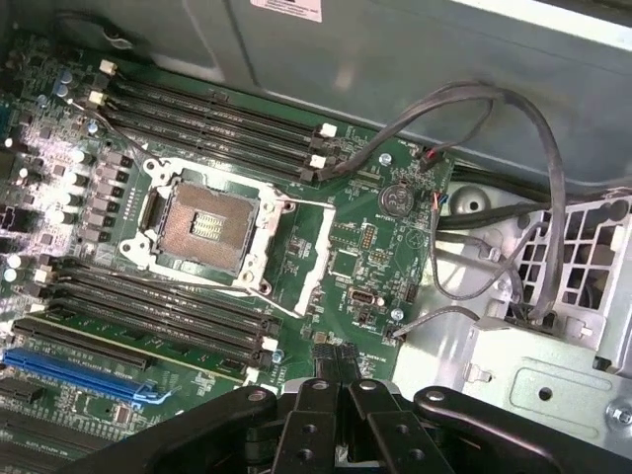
Depth of the green motherboard located at (355, 246) from the viewer, in meters? Leave out the unit.

0.254

Depth of pixel (530, 158) from the viewer, in meters? Leave out the unit.

0.231

Depth of pixel (265, 352) from the viewer, in meters? Leave out the unit.

0.239

Depth of pixel (238, 305) from the viewer, in meters? Leave out the unit.

0.252

Depth of pixel (392, 273) from the viewer, in meters? Leave out the unit.

0.253

Depth of pixel (215, 78) from the viewer, in meters? Leave out the unit.

0.252

